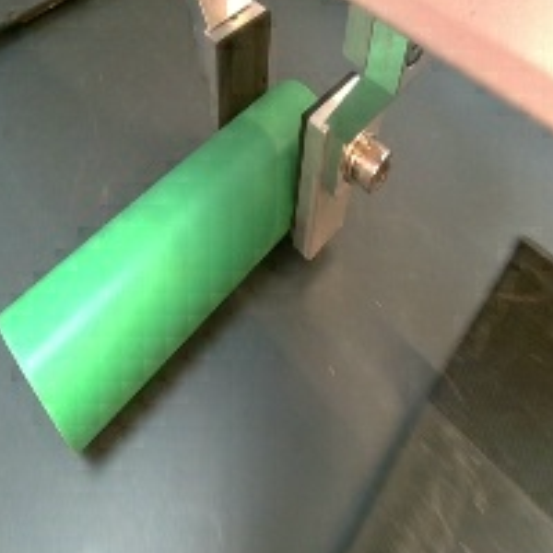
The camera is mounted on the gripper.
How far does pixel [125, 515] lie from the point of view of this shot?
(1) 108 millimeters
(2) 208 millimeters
1

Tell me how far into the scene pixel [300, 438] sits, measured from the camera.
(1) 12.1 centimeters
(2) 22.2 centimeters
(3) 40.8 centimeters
1

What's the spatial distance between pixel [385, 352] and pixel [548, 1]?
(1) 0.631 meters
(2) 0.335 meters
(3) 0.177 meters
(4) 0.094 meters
4

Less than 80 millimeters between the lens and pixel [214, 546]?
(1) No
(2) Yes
1

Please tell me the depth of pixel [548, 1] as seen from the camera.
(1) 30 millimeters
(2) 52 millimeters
2

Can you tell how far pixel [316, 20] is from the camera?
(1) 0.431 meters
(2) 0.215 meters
2

